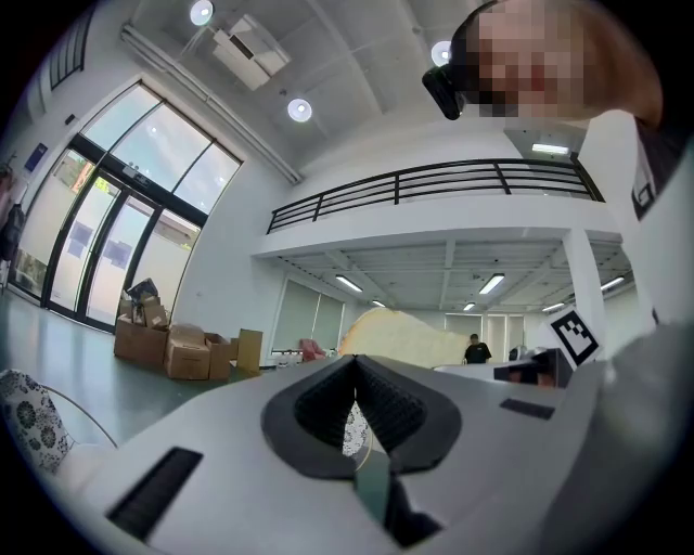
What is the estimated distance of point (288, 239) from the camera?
9.219ft

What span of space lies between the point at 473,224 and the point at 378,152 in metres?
2.700

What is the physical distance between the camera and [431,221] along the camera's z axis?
169.1 cm

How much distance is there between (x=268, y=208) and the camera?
372.2 centimetres

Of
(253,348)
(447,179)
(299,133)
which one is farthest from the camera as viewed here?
(299,133)

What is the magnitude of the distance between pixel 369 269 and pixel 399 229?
6.163 feet

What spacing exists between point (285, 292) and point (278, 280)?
446mm

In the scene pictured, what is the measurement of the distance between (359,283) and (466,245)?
3.010 meters

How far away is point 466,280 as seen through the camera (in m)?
3.304

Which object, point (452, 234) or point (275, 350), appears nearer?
point (452, 234)

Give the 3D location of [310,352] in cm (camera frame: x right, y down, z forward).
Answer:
(-114.8, 228.2, 453.8)

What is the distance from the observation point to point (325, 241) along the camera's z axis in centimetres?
234.4

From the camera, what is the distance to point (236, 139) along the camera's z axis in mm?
2658

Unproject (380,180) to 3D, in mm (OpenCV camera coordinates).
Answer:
(527, -1650, 2560)

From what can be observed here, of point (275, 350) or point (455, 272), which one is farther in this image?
point (275, 350)

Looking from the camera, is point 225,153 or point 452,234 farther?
point 225,153

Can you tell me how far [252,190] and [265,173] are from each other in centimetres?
66.0

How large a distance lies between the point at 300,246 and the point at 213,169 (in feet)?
9.457

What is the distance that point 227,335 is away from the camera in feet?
9.191

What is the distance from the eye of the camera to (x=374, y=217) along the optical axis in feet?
6.825

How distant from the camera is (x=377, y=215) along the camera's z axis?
206.6 centimetres

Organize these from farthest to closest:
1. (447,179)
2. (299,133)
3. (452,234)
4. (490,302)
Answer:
(490,302)
(299,133)
(447,179)
(452,234)

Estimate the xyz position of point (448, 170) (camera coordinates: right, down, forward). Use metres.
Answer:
(1.523, -1.628, 2.039)
